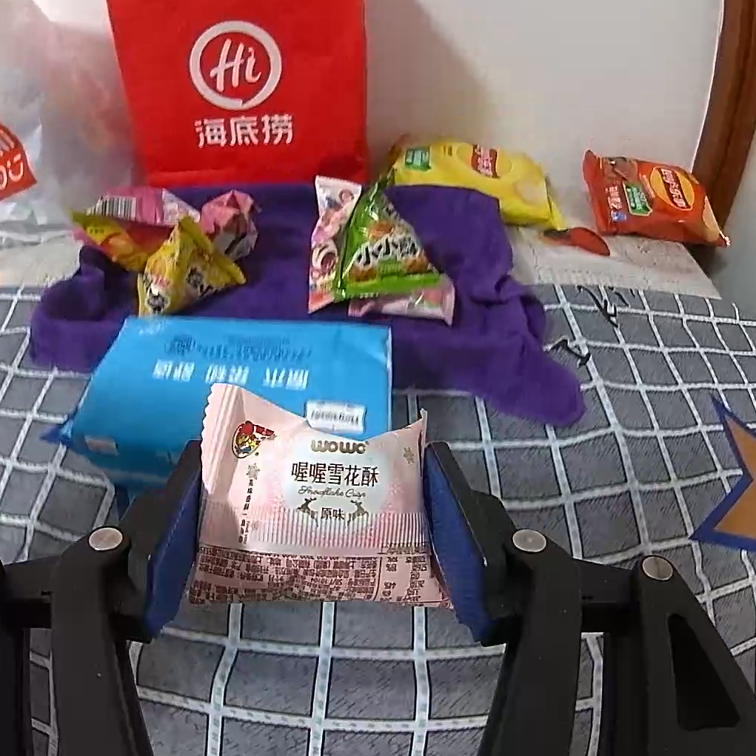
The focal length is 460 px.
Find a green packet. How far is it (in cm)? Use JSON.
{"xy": [384, 261], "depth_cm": 29.5}
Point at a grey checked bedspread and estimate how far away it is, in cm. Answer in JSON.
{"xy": [261, 698], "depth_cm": 14.5}
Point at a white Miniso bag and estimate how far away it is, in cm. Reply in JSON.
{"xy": [22, 120], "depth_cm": 33.7}
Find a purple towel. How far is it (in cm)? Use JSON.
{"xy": [492, 354], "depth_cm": 25.1}
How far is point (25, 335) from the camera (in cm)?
32.1
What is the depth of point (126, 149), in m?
0.433
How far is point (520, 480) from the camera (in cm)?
22.4
